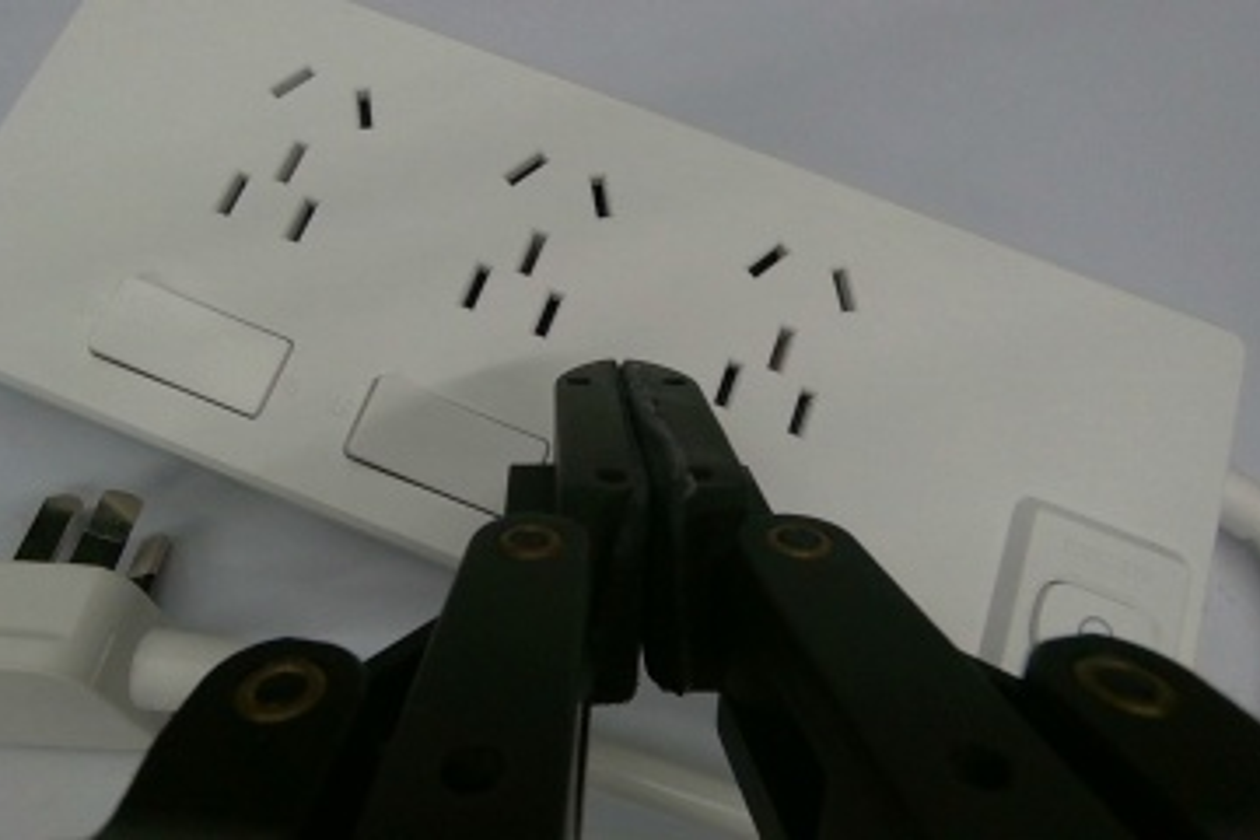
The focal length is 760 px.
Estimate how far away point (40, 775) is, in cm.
12.7
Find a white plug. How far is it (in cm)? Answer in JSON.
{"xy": [12, 652], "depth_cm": 9.7}
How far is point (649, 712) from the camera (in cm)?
13.4
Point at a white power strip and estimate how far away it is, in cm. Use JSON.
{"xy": [306, 225], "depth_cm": 12.8}
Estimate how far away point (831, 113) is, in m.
0.162
